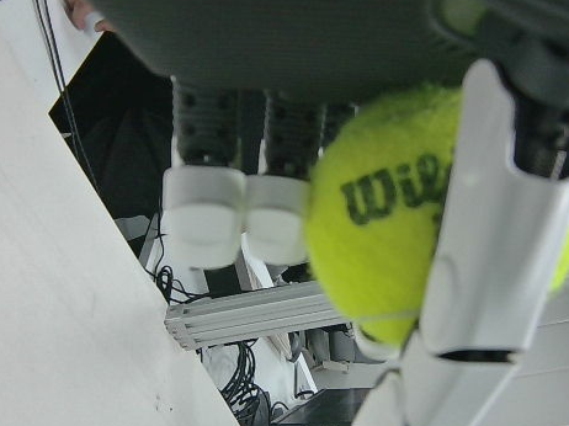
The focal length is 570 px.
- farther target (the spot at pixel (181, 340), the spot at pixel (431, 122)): spot at pixel (181, 340)
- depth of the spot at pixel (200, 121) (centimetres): 13.0
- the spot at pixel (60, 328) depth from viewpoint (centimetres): 54.8
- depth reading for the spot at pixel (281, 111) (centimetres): 13.6
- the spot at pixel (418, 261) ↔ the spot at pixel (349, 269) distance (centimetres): 1.4
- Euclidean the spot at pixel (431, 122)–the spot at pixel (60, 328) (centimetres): 52.0
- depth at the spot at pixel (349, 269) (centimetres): 11.2
